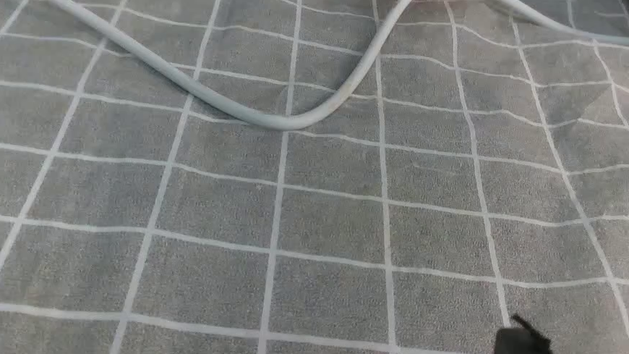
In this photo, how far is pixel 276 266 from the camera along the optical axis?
0.781ft

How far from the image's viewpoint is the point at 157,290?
220mm

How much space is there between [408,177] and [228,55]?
0.11 metres

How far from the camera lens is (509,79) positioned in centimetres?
37.1

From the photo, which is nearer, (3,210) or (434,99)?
(3,210)

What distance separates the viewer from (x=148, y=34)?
0.32m

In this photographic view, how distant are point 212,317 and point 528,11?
0.31 meters

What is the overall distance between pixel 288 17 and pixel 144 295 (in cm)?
19.5

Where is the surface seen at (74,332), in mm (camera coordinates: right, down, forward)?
(-74, 48, 203)

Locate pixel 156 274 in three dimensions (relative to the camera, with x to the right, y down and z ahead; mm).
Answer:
(-54, 33, 225)

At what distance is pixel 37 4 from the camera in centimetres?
31.7

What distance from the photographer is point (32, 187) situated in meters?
0.24

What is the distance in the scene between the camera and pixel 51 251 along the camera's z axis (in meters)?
0.22

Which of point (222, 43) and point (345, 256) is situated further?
point (222, 43)

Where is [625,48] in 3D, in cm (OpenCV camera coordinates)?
(19.3, -7.9, 40.2)

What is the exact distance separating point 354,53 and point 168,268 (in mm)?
173

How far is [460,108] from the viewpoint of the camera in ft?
1.11

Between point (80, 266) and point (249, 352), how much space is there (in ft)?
0.21

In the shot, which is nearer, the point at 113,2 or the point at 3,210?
the point at 3,210

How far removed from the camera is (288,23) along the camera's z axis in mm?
356
